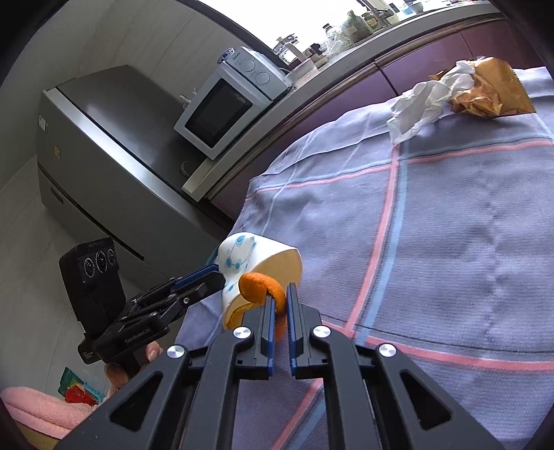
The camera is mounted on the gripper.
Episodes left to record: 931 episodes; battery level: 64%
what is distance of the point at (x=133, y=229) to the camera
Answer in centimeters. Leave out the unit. 79.6
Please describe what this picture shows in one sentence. The picture shows a tilted view of a kitchen in which a black gripper is positioned over a table covered with a striped cloth, near an orange object and a pale, patterned container.
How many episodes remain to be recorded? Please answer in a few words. 931 episodes
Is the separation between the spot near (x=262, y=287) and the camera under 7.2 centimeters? No
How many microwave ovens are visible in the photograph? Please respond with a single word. One
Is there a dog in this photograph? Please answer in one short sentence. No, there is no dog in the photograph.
